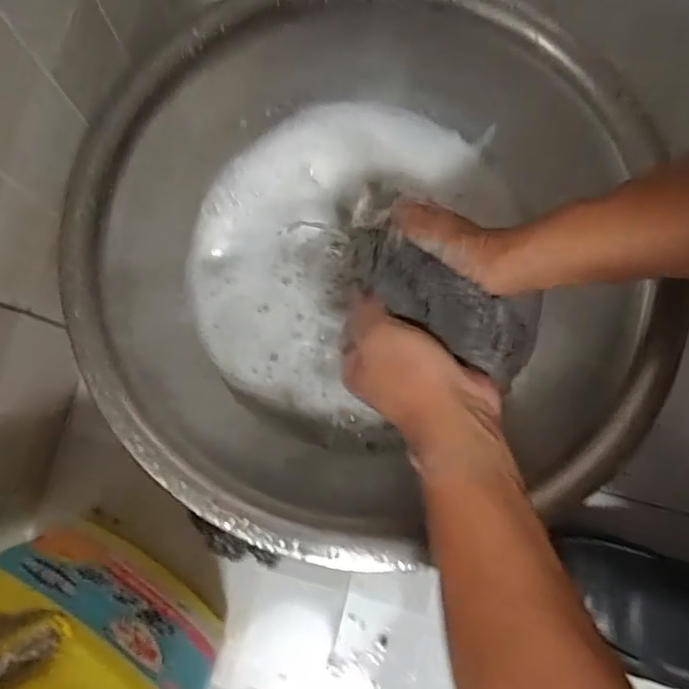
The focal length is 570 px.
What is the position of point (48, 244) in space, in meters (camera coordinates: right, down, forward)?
(-0.221, -0.075, 0.406)

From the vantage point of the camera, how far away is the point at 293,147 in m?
0.547

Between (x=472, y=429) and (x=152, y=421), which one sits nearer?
(x=472, y=429)

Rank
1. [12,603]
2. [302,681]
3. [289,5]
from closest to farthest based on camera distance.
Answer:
[12,603] < [289,5] < [302,681]

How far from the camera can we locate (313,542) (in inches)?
15.63

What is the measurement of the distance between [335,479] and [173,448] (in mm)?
148

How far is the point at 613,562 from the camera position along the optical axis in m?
0.507

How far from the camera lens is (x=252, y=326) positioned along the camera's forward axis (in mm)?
547

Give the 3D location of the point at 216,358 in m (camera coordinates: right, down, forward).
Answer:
(-0.125, 0.012, 0.542)

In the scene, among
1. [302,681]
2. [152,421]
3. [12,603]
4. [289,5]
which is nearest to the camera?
[12,603]

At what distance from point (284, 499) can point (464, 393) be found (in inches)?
6.42

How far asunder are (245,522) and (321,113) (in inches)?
15.19

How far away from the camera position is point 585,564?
509mm

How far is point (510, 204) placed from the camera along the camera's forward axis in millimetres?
570

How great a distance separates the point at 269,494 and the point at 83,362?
6.50 inches

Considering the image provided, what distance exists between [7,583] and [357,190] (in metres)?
0.432

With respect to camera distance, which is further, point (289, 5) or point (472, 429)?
point (289, 5)

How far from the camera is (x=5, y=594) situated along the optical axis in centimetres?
33.9

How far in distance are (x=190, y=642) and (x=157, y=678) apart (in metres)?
0.068

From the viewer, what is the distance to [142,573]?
0.466 meters

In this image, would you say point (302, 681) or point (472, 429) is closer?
point (472, 429)

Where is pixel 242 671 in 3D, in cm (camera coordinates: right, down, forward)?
(-9.3, 29.1, 51.8)

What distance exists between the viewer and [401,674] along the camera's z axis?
1.730 ft
